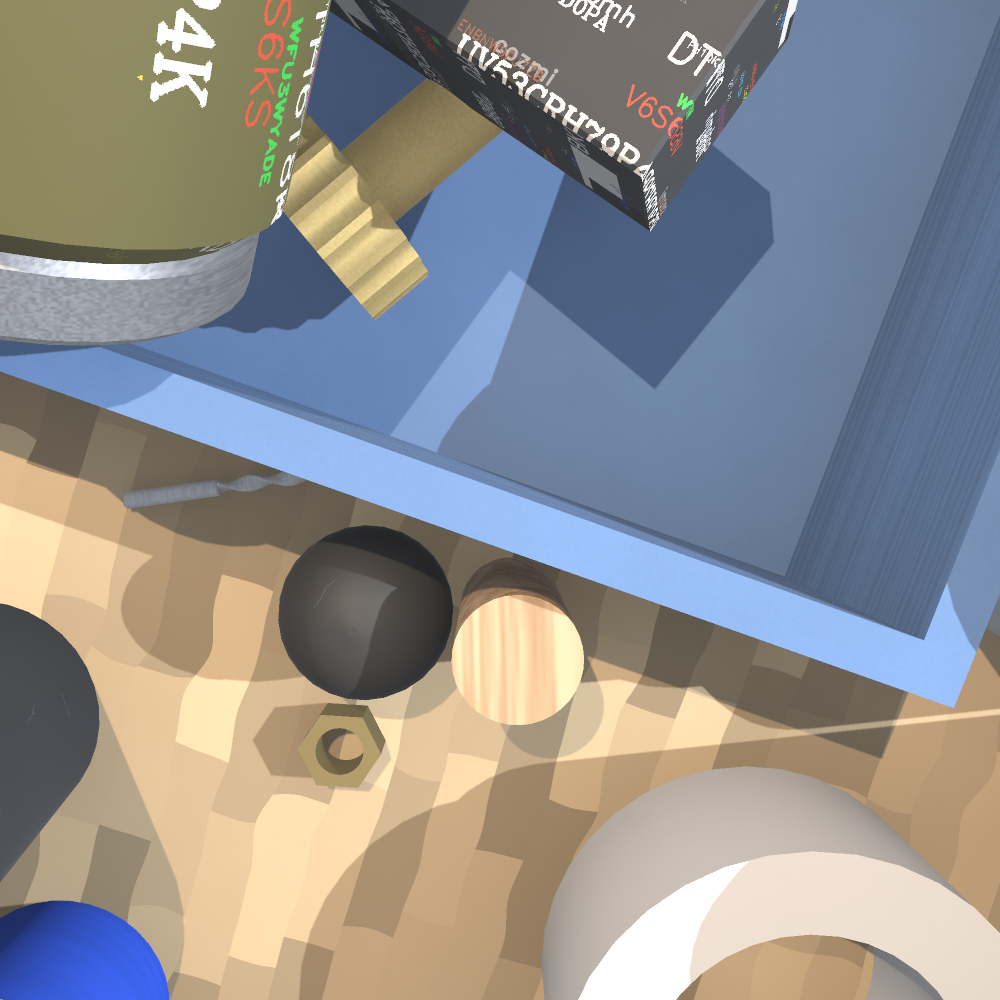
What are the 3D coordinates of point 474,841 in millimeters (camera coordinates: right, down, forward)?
(-7, 96, 232)

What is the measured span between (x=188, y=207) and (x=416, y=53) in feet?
0.237

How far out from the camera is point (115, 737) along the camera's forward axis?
0.228m

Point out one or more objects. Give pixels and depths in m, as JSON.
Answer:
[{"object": "nut", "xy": [333, 766], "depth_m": 0.224}]

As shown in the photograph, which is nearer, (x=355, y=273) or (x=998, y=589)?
(x=998, y=589)

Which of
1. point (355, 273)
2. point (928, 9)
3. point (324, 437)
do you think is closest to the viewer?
point (324, 437)

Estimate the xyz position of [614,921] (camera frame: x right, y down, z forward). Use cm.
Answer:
(2.7, 9.8, 19.0)

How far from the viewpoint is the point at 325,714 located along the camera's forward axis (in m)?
0.219

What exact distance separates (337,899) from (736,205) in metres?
0.220

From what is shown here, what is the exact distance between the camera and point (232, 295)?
15.2 cm

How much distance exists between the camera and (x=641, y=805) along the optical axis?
0.226 meters

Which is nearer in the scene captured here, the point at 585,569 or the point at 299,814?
the point at 585,569

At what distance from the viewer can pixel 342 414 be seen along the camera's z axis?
22.0cm

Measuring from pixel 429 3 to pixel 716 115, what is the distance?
5.7 cm

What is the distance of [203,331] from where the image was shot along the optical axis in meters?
0.217

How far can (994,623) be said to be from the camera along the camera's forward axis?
0.212 metres

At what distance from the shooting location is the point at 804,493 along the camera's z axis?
8.77 inches

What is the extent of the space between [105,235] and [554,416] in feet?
0.413
